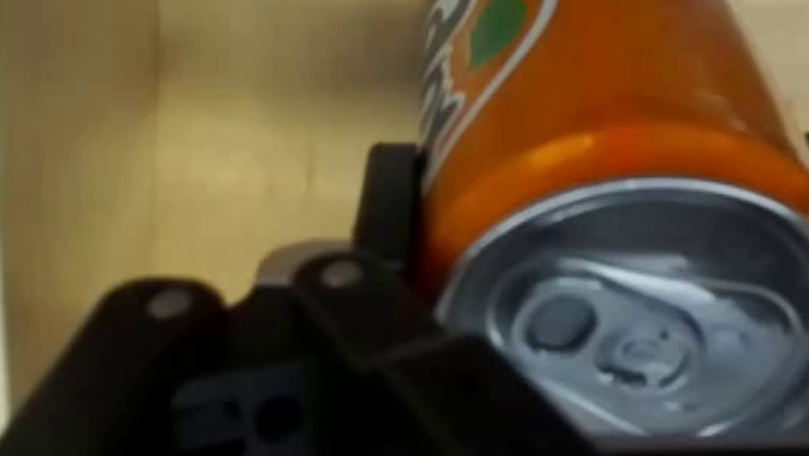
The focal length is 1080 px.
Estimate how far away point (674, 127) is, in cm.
12.8
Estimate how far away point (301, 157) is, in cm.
27.0
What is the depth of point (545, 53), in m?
0.148
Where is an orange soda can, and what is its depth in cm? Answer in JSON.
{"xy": [634, 225], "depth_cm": 12.7}
